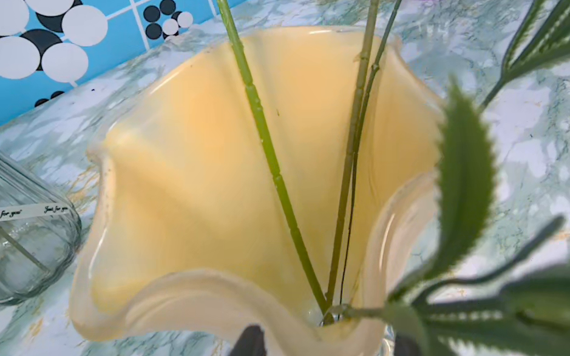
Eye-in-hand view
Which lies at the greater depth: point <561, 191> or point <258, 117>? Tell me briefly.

Looks like point <561, 191>.

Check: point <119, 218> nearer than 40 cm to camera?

yes

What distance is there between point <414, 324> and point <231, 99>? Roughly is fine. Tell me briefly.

Best guess: 14 cm.

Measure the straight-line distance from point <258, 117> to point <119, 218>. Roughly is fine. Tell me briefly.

Around 9 cm, point to point.

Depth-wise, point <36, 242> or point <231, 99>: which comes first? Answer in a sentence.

I'd say point <231, 99>.

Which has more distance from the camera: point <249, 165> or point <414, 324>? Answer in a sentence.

Point <249, 165> is farther.

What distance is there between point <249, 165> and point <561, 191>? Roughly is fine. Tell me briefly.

About 30 cm apart.

